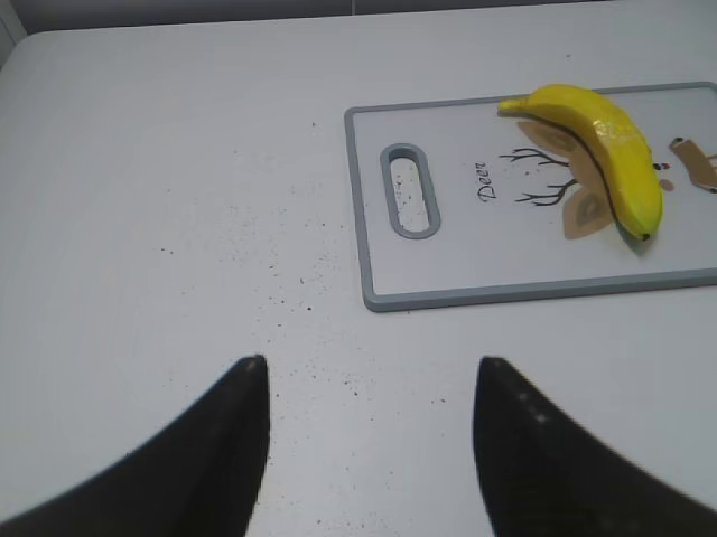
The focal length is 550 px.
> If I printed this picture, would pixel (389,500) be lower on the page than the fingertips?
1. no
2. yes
2.
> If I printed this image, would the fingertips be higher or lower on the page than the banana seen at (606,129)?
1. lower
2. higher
1.
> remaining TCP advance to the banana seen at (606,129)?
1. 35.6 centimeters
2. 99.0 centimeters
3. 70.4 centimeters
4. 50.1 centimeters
1.
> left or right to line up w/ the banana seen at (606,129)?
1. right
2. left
1.
